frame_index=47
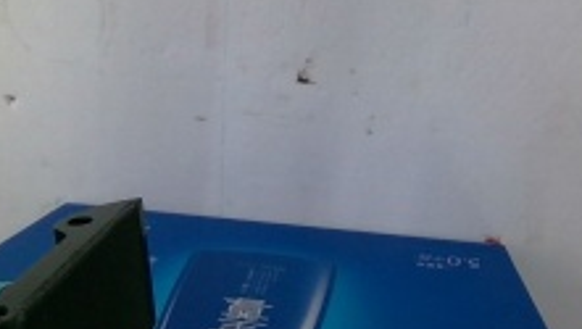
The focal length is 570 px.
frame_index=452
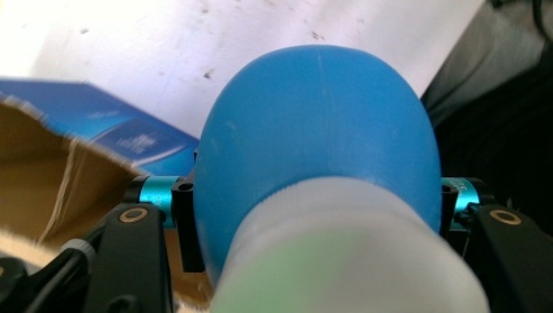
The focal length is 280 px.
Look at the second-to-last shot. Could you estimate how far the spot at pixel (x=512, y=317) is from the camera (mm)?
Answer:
233 mm
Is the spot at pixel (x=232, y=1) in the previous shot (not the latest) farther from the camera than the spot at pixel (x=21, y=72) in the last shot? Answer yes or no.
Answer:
no
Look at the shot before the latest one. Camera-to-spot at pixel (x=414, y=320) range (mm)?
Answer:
226 mm
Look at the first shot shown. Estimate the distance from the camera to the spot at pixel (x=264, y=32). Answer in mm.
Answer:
293 mm
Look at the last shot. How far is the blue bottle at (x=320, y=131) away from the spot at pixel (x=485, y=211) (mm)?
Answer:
56 mm
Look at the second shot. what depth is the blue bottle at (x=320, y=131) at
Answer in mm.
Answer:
81 mm
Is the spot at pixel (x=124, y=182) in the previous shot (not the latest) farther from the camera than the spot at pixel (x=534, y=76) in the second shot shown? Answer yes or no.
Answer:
no
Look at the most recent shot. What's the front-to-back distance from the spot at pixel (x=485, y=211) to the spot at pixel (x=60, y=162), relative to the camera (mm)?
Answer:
264 mm
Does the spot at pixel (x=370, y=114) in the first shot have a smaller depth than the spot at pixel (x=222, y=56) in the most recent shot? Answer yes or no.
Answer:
yes
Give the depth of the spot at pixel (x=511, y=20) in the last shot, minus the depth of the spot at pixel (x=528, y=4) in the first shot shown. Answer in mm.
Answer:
152 mm
